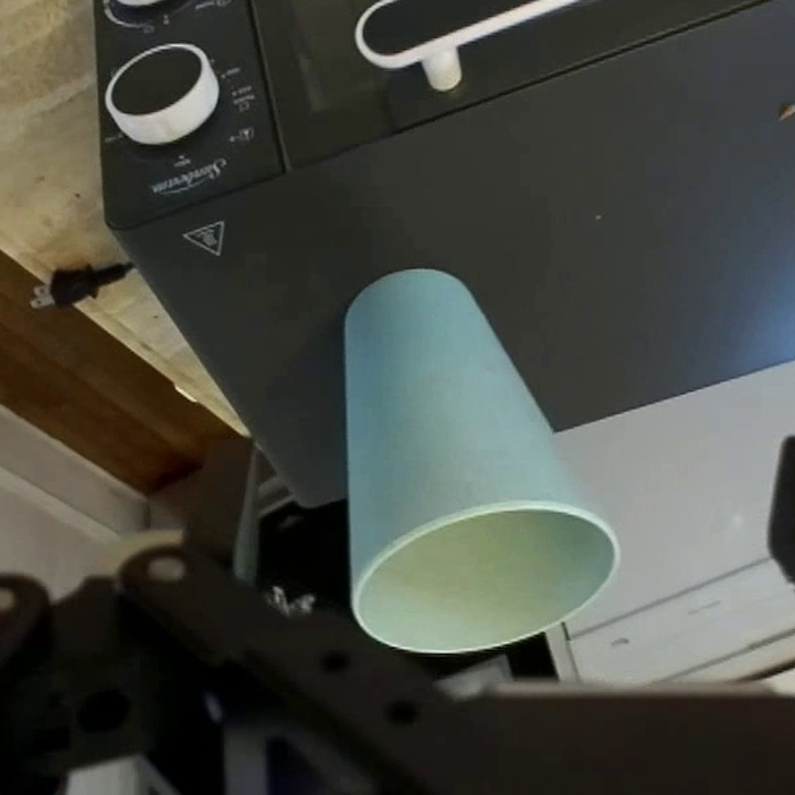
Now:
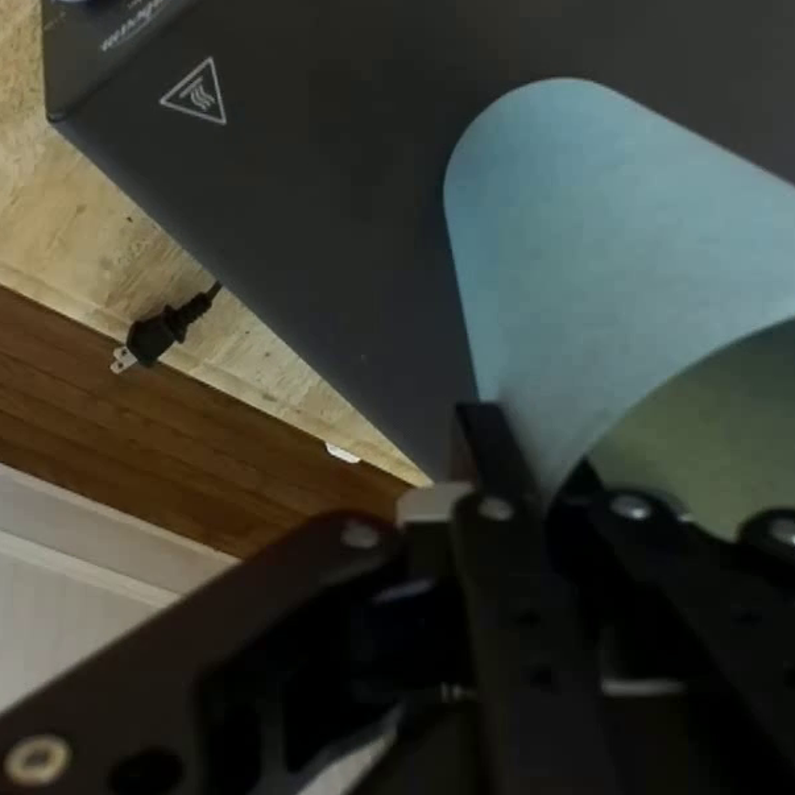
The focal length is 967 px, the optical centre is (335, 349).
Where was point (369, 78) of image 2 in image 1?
[314, 252]
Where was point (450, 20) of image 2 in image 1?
[371, 235]
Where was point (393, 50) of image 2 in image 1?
[333, 242]
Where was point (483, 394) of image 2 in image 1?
[337, 479]
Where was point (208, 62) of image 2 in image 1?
[220, 223]
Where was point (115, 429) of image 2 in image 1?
out of view
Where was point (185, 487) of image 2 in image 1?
[0, 350]
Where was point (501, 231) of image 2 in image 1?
[369, 388]
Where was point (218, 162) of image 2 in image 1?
[206, 275]
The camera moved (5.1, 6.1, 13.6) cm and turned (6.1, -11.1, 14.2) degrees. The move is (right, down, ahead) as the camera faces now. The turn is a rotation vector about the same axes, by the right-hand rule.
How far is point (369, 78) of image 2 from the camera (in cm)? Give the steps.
Match in image 1: (314, 252)
Lens distortion: small
With the camera's turn undone = (314, 252) rotated by (-6.1, 11.1, -14.2) degrees = (490, 339)
Parallax in y = 339 - 78 = 261 px
Pixels from centre = 339 - 349 = -10 px
Depth = (focal length · move down - pixels from centre · move ahead) / parallax = (967 · 6.1 - (-10) · 13.6) / 261 = (5898.7 - (-136)) / 261 = 6034.7 / 261 = 23.1 cm
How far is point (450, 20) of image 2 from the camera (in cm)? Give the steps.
Match in image 1: (371, 235)
Lens distortion: small
With the camera's turn undone = (371, 235) rotated by (-6.1, 11.1, -14.2) degrees = (542, 307)
Parallax in y = 307 - 20 = 287 px
Pixels from centre = 307 - 349 = -42 px
Depth = (focal length · move down - pixels from centre · move ahead) / parallax = (967 · 6.1 - (-42) · 13.6) / 287 = (5898.7 - (-571.2)) / 287 = 6469.9 / 287 = 22.5 cm
